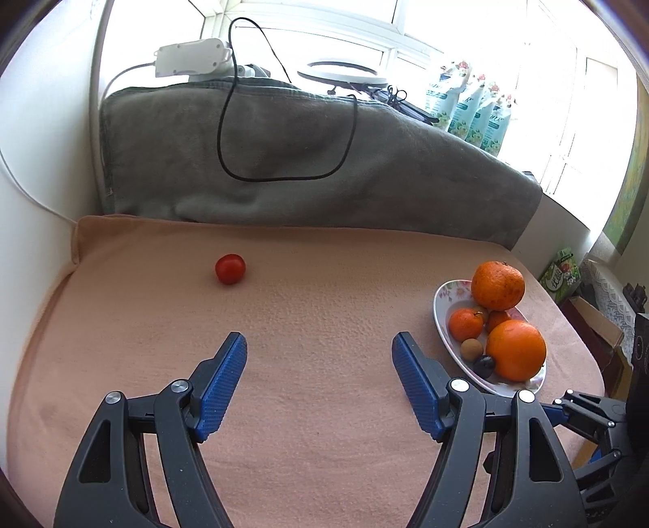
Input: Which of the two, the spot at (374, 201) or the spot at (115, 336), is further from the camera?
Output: the spot at (374, 201)
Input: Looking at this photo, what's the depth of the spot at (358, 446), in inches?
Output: 5.8 in
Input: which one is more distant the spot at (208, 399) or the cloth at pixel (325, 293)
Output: the cloth at pixel (325, 293)
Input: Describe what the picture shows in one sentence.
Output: Two black grippers with blue pads reach over a pinkish-beige cloth holding a plate of fruit and a lone tomato, with a grey cloth, cables and a bright window behind.
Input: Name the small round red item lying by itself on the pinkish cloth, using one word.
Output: Tomato
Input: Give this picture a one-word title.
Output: Produce
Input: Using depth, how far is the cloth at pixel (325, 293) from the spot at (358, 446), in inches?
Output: 6.4 in
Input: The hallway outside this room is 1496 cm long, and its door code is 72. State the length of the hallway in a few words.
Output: 1496 cm
